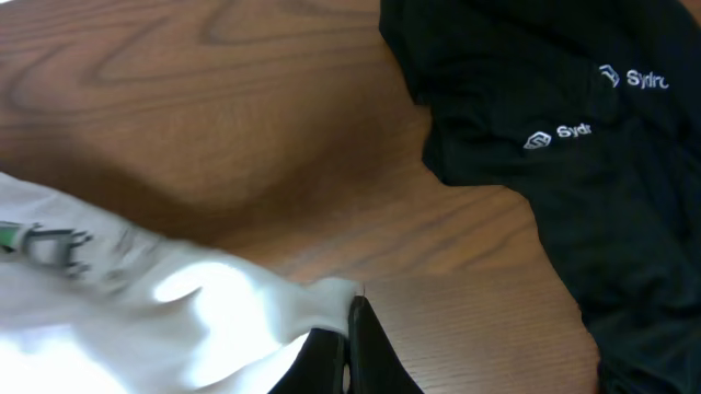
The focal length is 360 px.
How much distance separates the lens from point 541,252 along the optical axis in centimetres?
29.2

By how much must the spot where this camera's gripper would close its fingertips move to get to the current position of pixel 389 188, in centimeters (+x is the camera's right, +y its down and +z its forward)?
(3.7, -4.1, 22.0)

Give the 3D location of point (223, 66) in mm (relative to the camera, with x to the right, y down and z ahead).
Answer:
(-120, -126, 345)

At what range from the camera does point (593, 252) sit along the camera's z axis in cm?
27.5

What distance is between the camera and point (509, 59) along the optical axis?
267 millimetres

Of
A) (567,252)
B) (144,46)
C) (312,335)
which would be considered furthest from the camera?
(144,46)

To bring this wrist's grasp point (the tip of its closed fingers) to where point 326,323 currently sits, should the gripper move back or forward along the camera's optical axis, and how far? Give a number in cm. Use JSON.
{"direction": "back", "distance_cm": 1.9}

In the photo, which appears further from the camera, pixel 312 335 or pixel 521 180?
pixel 521 180

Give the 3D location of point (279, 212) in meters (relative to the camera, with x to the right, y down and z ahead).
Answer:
(-0.063, 0.016, 0.332)

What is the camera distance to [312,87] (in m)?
0.329

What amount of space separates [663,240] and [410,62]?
23.3cm

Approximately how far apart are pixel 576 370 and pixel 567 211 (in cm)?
13.1

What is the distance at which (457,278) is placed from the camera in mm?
303

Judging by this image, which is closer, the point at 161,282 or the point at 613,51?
the point at 613,51

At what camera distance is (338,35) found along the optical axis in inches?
12.84

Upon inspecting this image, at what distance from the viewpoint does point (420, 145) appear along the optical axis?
0.311 meters

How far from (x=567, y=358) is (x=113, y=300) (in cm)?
40.5

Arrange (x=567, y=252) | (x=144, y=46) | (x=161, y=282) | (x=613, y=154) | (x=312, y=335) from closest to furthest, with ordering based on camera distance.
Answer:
(x=312, y=335), (x=613, y=154), (x=567, y=252), (x=161, y=282), (x=144, y=46)

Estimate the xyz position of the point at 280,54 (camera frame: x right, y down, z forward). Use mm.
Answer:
(-63, -134, 335)

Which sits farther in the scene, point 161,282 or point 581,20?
point 161,282

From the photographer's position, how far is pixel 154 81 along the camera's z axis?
1.174ft

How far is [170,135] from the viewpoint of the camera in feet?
1.159

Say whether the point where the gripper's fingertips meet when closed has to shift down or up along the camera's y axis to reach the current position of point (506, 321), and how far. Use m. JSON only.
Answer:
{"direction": "down", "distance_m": 0.071}

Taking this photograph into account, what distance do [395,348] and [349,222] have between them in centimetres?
11.7

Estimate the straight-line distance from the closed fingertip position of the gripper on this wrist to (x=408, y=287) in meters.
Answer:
0.227

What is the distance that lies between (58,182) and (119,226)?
3.67 inches

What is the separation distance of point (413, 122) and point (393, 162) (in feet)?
0.129
